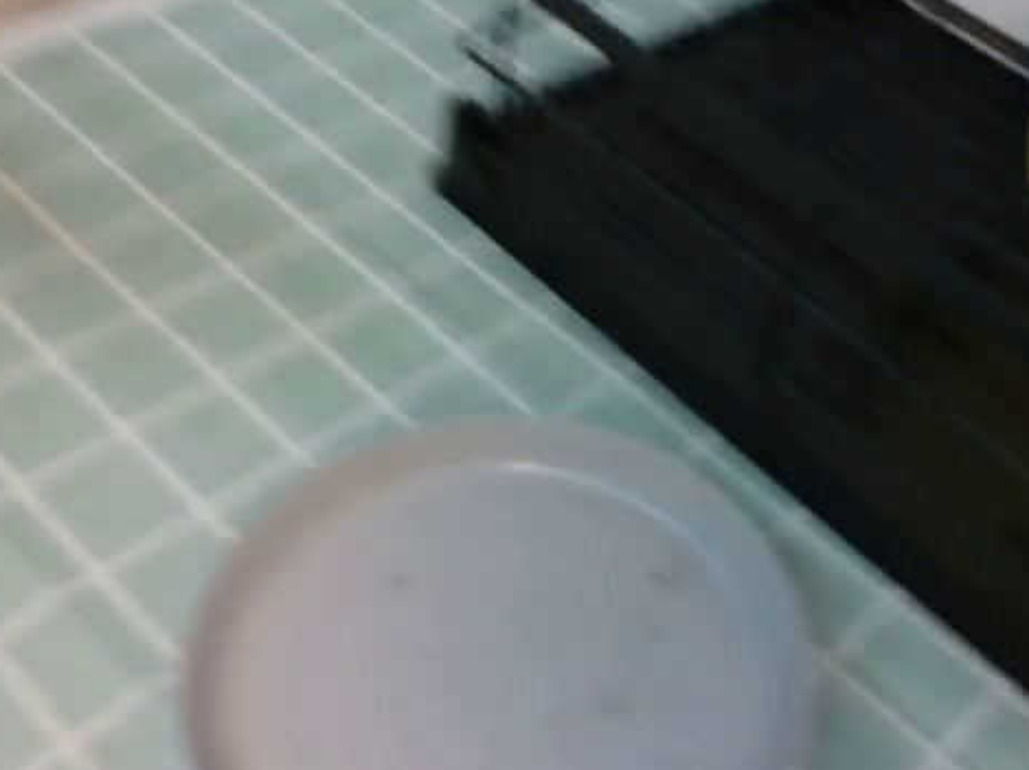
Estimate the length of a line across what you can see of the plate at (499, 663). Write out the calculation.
Physical size ≈ 19.6 cm
Edges: (189, 672), (808, 672)
Size in pixels = 808 − 189 = 619 px
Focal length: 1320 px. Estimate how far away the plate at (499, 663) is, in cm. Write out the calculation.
Distance from the camera = focal length × physical size / size in pixels = 1320 × 19.6 / 619 = 41.8 cm
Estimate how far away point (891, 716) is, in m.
0.446
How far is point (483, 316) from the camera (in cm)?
53.9
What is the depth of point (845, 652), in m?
0.460
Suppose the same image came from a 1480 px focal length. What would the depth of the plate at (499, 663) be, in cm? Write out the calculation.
Distance from the camera = focal length × physical size / size in pixels = 1480 × 19.6 / 619 = 46.9 cm
